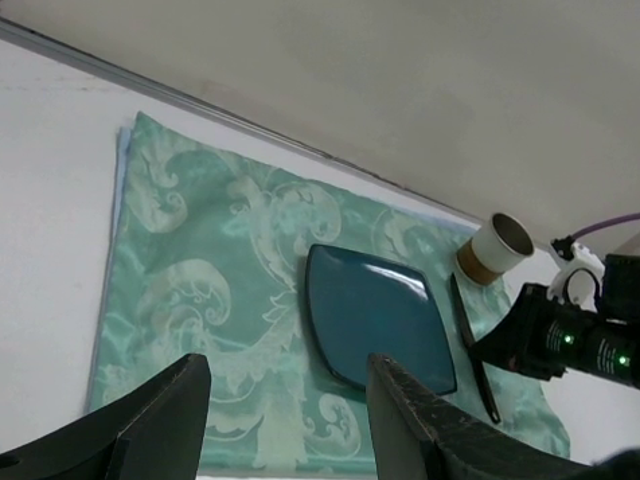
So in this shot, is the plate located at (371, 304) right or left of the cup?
left

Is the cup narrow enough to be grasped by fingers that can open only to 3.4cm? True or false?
false

